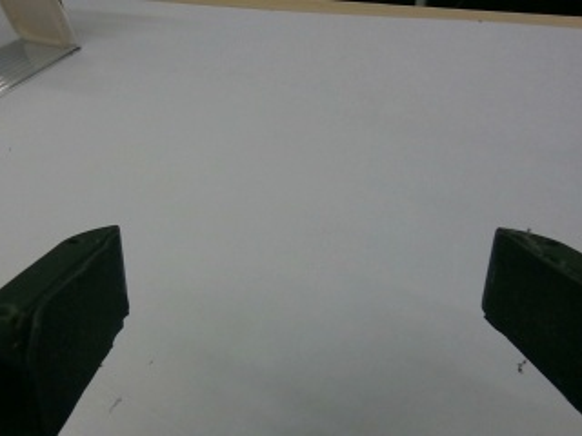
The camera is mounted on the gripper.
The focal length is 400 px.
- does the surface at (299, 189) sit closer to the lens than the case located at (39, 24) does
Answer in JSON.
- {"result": true}
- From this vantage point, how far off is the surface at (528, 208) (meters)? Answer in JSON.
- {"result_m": 0.201}
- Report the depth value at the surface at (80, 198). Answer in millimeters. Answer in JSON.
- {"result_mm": 227}
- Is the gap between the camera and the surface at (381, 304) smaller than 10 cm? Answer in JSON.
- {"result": false}
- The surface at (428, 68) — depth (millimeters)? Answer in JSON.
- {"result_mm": 301}
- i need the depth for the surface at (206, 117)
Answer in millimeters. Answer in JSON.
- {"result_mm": 278}
